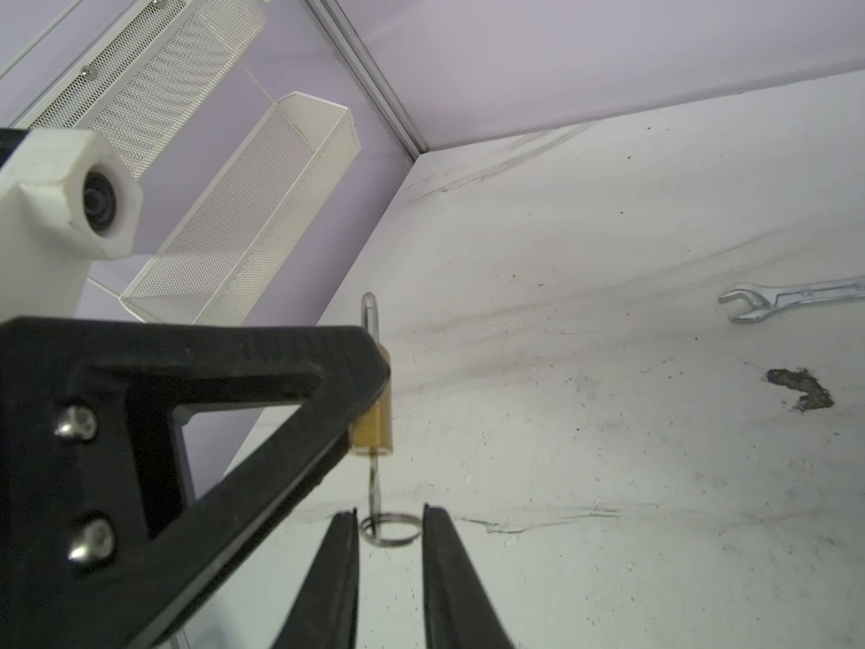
The horizontal offset in the image from the tool tip to the wrench at (765, 299) is 26.5 cm to the right.
From where the picture was taken, the wrench at (765, 299) is about 27.7 cm away.
